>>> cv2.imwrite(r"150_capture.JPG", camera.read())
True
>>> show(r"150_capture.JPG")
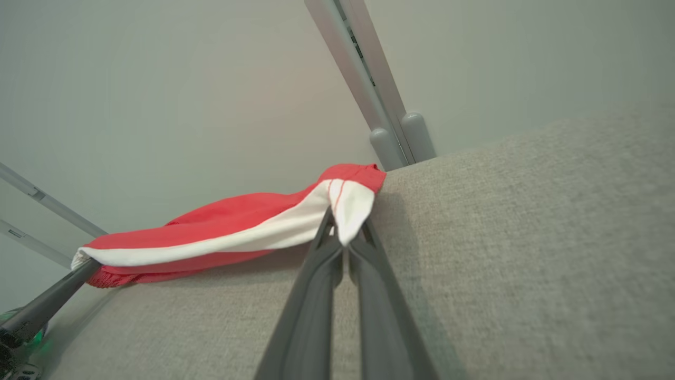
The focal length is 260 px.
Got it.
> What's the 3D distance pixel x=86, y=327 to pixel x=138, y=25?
Around 0.432 m.
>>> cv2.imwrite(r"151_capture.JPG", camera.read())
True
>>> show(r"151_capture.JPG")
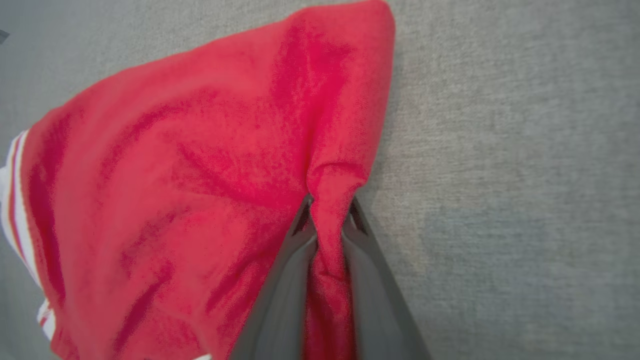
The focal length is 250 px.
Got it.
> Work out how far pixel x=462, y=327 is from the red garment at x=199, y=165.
Roughly 0.133 m.
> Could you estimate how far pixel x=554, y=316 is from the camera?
The camera is 0.079 m from pixel x=554, y=316.
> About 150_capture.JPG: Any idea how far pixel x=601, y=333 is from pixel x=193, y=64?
It's about 0.550 m.
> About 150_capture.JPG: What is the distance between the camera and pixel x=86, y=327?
I'd say 0.230 m.
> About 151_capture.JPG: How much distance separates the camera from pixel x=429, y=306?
Somewhere near 0.092 m.
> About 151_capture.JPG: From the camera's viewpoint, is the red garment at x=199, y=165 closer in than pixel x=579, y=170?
no
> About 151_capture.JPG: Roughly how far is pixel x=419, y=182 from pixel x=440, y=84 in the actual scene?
~0.041 m
